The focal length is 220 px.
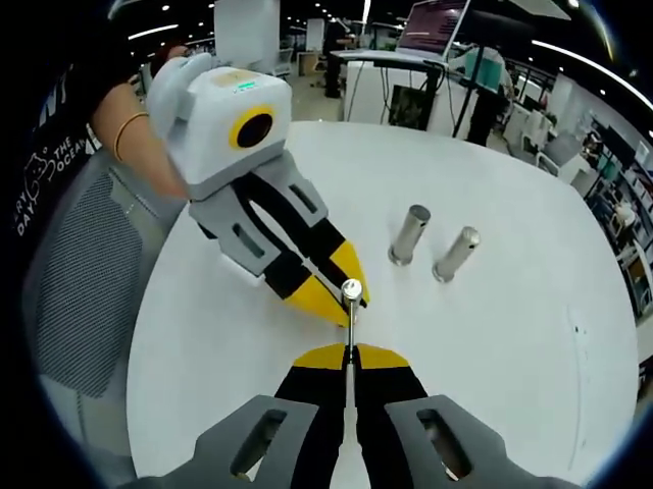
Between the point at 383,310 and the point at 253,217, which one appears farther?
the point at 383,310

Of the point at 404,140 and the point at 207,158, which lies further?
the point at 404,140

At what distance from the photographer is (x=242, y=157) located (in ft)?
0.35

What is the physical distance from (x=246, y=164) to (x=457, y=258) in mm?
182

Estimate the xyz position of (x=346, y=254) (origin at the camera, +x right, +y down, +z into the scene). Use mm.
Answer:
(4, 4, 147)

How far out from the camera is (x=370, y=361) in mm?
88

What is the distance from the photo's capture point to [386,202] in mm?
267

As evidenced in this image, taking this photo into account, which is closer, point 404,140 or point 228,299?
point 228,299

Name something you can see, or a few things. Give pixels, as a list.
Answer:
- thin cotter pin [350, 327]

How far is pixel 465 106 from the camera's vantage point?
1.21 m

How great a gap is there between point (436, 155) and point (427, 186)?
0.401ft

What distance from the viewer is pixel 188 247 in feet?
0.69

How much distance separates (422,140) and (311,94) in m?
3.50

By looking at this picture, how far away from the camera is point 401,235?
0.19 metres

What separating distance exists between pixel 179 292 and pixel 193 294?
2.1cm

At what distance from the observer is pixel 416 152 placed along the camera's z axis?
35.6 cm

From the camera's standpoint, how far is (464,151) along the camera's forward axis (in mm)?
390

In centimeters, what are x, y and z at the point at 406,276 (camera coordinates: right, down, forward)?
(6.5, 2.8, 20.5)
